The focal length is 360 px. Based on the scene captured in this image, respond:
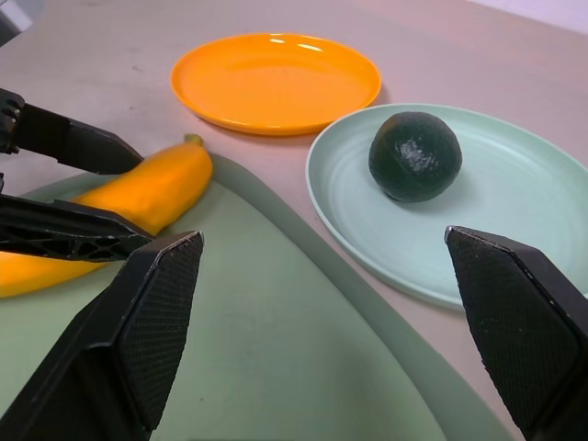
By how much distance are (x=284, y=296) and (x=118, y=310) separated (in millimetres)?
139

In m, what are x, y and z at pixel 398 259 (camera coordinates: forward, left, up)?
(0.208, -0.063, -0.023)

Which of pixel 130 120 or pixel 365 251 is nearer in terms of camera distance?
pixel 365 251

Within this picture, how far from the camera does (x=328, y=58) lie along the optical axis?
1.300 feet

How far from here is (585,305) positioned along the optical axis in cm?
6.2

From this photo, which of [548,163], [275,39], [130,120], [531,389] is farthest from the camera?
[275,39]

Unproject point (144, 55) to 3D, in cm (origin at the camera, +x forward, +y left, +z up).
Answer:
(41.5, 16.7, 19.0)

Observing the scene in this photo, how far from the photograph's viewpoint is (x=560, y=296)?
0.063 m

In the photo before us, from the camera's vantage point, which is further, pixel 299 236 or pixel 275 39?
pixel 275 39

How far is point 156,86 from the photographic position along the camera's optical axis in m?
0.362

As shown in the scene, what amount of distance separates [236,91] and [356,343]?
268 millimetres

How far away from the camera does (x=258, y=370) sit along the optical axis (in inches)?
6.65

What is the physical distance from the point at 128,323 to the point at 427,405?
150 millimetres

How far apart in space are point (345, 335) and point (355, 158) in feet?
0.454

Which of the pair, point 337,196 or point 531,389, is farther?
point 337,196

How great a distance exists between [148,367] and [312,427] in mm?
110

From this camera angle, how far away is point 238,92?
0.351 metres

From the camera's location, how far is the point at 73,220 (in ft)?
0.496

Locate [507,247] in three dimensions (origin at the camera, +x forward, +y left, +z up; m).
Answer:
(0.077, -0.047, -0.006)

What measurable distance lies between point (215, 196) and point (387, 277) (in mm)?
126

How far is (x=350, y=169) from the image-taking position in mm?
261

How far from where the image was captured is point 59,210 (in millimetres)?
148

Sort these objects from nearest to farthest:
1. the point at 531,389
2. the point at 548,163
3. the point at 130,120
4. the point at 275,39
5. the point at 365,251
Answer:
the point at 531,389 → the point at 365,251 → the point at 548,163 → the point at 130,120 → the point at 275,39
